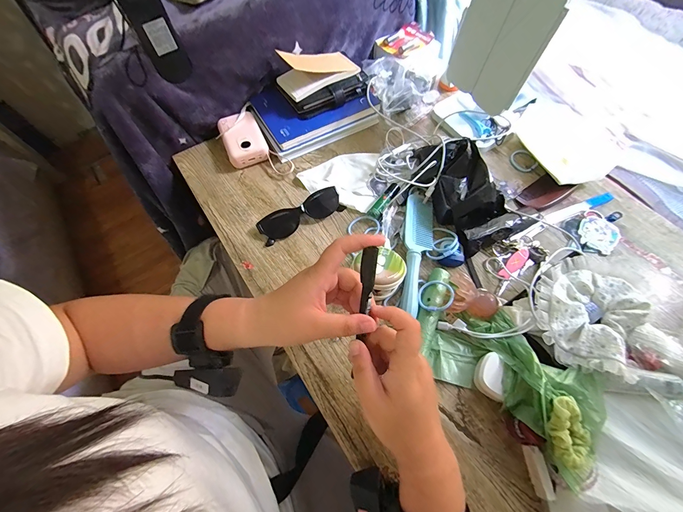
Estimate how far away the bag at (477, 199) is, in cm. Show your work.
Edge pixels: (422, 146), (489, 246)
True size ≈ 18.6 cm
Size in pixels = sqrt((489 - 422)^2 + (246 - 146)^2) = 120 px
Focal length ≈ 300 px
Distance = focal length * true size / size in pixels = 300 * 18.6 / 120 = 46.5 cm
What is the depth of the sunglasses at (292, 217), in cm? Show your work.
Edge pixels: (260, 233), (339, 196)
True size ≈ 13.9 cm
Size in pixels = sqrt((339 - 260)^2 + (233 - 196)^2) = 87 px
Distance = focal length * true size / size in pixels = 300 * 13.9 / 87 = 47.9 cm
